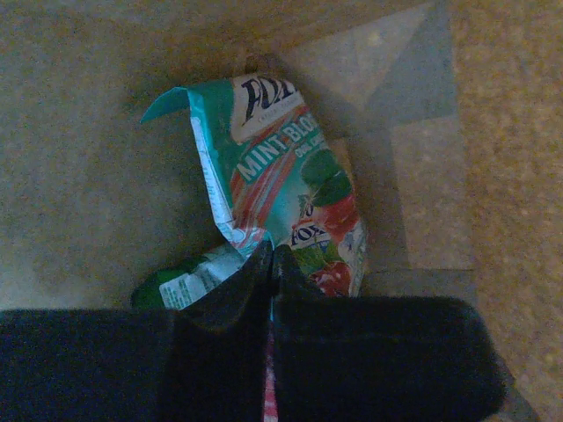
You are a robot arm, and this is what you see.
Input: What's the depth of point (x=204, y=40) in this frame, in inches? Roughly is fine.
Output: The distance from the camera to point (x=204, y=40) is 7 inches.
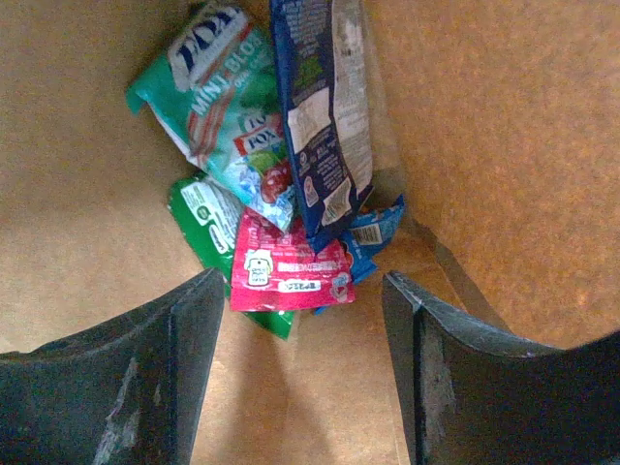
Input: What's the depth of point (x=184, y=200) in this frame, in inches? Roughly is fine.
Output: The distance from the camera to point (x=184, y=200) is 10 inches.
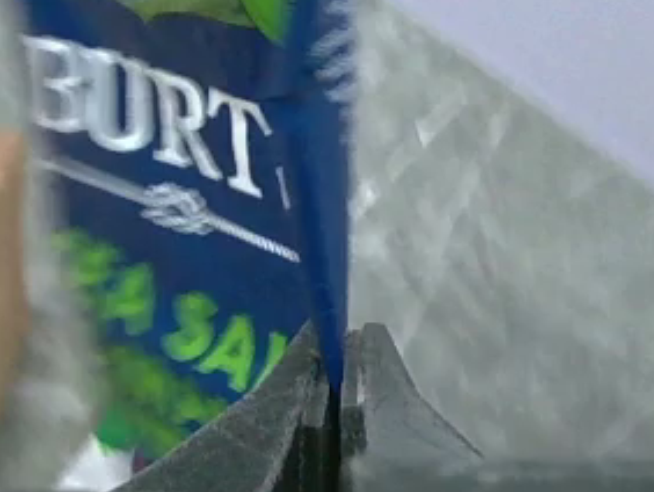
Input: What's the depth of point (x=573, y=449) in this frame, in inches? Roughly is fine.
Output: The distance from the camera to point (x=573, y=449) is 22 inches.
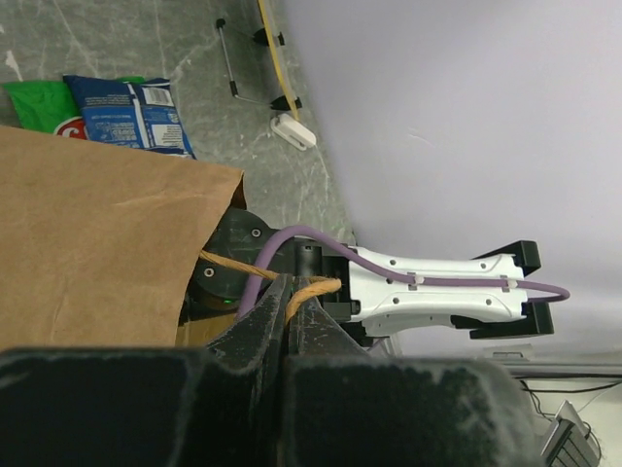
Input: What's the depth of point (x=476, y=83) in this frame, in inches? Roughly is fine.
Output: The distance from the camera to point (x=476, y=83) is 29 inches.
